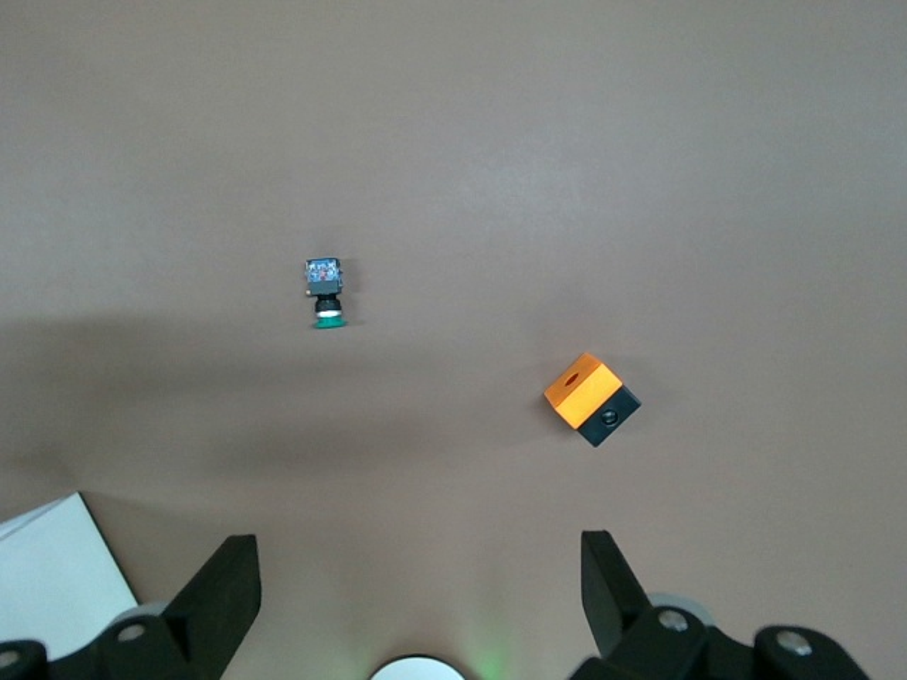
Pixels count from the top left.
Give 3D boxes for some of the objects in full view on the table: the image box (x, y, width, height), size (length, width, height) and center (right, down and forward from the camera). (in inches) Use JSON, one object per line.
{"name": "orange and black block", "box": [544, 353, 97, 93], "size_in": [2.9, 2.9, 2.9], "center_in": [6.0, 2.4, 24.8]}

